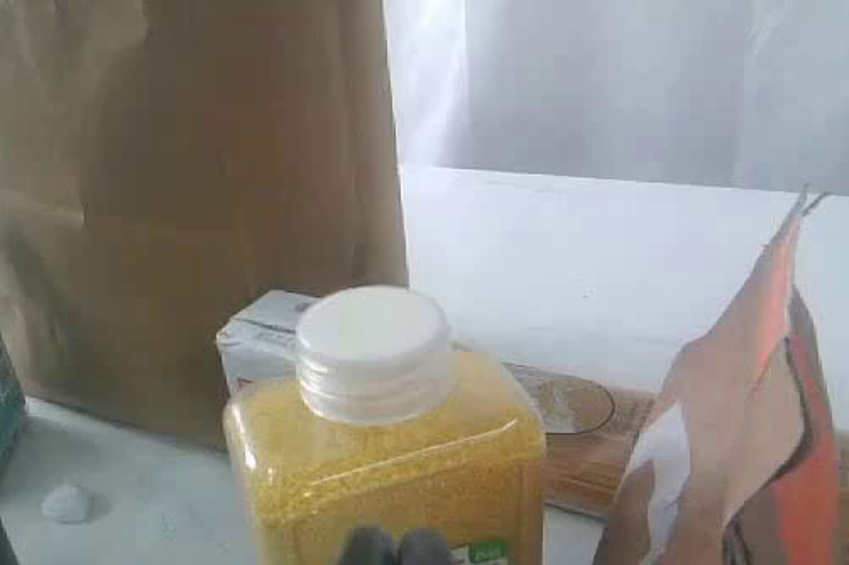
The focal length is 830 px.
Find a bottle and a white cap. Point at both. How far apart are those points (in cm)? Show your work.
Bottle: pixel (401, 432), depth ≈ 21.2 cm
White cap: pixel (376, 345), depth ≈ 20.7 cm
Difference across the image ≈ 2.3 cm
Depth difference = 21.2 − 20.7 = 0.5 cm
Straight-line distance = √(difference across the image² + depth difference²) = √(2.3² + 0.5²) = 2.4 cm
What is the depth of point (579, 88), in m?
0.74
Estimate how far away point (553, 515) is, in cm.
37.5
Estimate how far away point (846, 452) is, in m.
0.36
